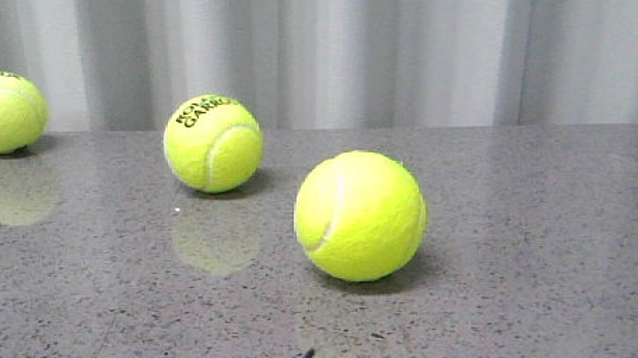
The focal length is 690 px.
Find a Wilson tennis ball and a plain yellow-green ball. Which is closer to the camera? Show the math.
Wilson tennis ball: pixel (211, 134), depth ≈ 44.6 cm
Plain yellow-green ball: pixel (360, 210), depth ≈ 32.5 cm
Comparison: 32.5 < 44.6
Closer: plain yellow-green ball
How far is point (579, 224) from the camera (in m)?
0.420
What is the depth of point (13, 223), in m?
0.436
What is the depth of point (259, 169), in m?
0.526
